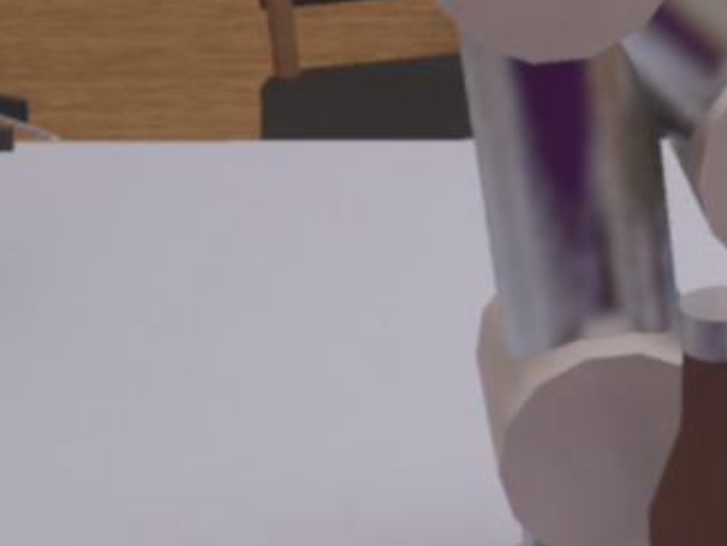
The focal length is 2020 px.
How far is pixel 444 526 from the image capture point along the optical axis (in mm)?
1062

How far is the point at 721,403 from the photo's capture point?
75.7 cm

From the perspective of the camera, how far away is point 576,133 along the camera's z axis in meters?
0.79

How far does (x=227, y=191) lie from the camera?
150.9cm

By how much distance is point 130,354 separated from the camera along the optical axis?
1.28m
